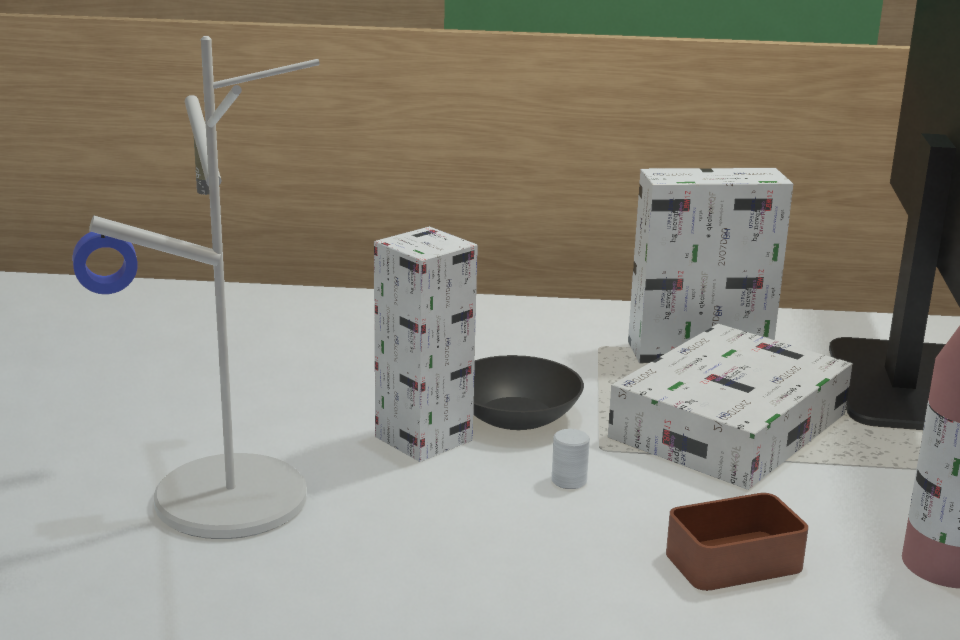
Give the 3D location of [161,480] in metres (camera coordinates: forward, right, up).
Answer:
(1.209, -0.293, -0.148)

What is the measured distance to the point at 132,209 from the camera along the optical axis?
72.78 inches

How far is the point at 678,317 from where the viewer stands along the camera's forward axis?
148.6 cm

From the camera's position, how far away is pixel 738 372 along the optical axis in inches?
52.84

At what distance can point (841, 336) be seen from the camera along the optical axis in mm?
1595

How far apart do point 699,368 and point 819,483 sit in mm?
172

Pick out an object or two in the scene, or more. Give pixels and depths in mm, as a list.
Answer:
- box (707, 254): 1460 mm

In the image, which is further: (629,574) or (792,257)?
(792,257)

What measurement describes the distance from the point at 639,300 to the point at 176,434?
1.753 feet

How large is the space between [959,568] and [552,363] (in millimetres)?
479

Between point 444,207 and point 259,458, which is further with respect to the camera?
point 444,207

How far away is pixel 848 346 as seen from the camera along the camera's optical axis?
5.046 feet

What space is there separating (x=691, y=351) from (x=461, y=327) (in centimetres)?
27.4

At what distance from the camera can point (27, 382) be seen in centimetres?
142.2

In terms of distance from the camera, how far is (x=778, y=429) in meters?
1.26

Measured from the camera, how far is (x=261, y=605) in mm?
1053

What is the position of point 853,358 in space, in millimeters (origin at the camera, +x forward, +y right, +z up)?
(1506, 428, -44)

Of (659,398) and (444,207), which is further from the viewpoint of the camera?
(444,207)
